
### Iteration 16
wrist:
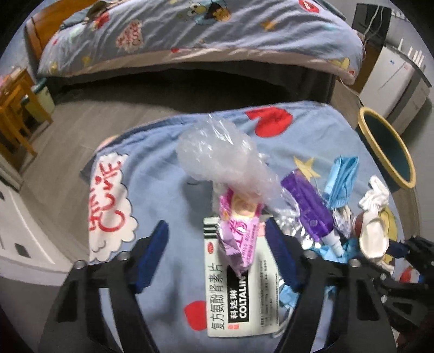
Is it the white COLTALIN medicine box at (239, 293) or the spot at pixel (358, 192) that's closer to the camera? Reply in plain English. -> Between the white COLTALIN medicine box at (239, 293) and the spot at pixel (358, 192), the one closer to the camera is the white COLTALIN medicine box at (239, 293).

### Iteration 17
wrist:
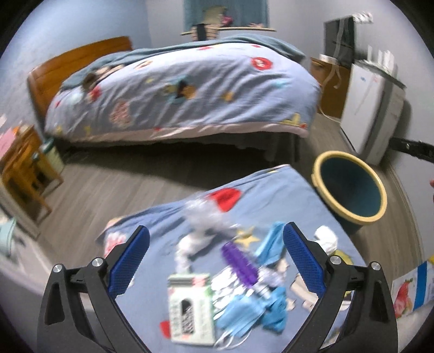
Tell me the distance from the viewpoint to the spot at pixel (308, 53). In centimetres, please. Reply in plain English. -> The spot at pixel (308, 53) is at a depth of 189.3 cm.
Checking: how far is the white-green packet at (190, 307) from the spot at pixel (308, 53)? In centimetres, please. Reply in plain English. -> The vector from the white-green packet at (190, 307) to the spot at pixel (308, 53) has a length of 326.9 cm.
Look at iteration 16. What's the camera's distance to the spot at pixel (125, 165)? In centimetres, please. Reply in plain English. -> The distance from the camera to the spot at pixel (125, 165) is 19.6 cm.
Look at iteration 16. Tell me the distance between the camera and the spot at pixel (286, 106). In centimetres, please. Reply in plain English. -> The picture puts the spot at pixel (286, 106) at a depth of 27.4 cm.
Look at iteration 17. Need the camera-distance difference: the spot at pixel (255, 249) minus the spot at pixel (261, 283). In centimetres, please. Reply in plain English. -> With the spot at pixel (261, 283) set to zero depth, the spot at pixel (255, 249) sits at 6.9 cm.
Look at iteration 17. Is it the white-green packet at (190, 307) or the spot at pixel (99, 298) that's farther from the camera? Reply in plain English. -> Between the white-green packet at (190, 307) and the spot at pixel (99, 298), the one lying at greater depth is the white-green packet at (190, 307).
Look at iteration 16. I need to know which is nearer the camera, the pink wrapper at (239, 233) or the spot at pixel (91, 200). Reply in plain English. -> In the comparison between the pink wrapper at (239, 233) and the spot at pixel (91, 200), the closer to the camera is the pink wrapper at (239, 233).
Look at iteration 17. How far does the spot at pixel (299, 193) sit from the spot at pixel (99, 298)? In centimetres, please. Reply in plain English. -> Measured in 3D, the distance from the spot at pixel (99, 298) to the spot at pixel (299, 193) is 40.9 cm.
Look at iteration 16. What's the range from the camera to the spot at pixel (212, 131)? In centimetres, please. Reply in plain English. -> The depth of the spot at pixel (212, 131) is 12.7 cm.
